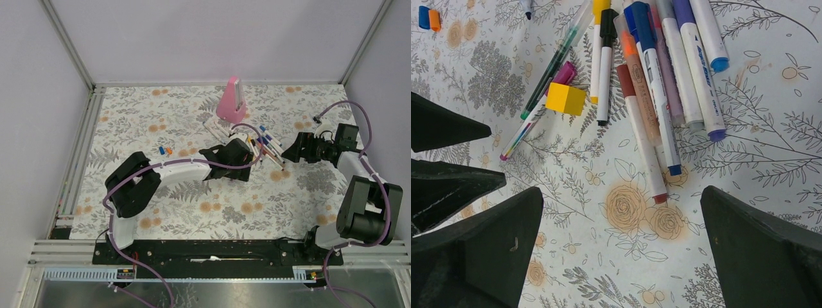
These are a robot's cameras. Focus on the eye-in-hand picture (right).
[request] What's the camera's distance to the pens near (657, 84)? No need to be exact.
[reply] 21 cm
[request] Would the surface at (577, 295) be farther from the viewpoint than the surface at (505, 132)?
[reply] No
[request] What is the distance between the camera and the yellow cube near (565, 98)? No need to be exact.
[reply] 26 cm
[request] Is it the surface at (673, 28) or the surface at (416, 77) that's farther from the camera?
[reply] The surface at (416, 77)
[request] how far apart the yellow cube near (565, 98) and the pens near (657, 84)
No need to be exact.
[reply] 9 cm
[request] Which is further off, the surface at (812, 208) or the surface at (536, 140)?
[reply] The surface at (536, 140)
[request] How far away does the surface at (502, 87) sit from the point where this was shot? No need to be exact.
[reply] 35 cm
[request] Estimate the true distance between the surface at (673, 28) and the surface at (536, 140). No need to be exact.
[reply] 18 cm
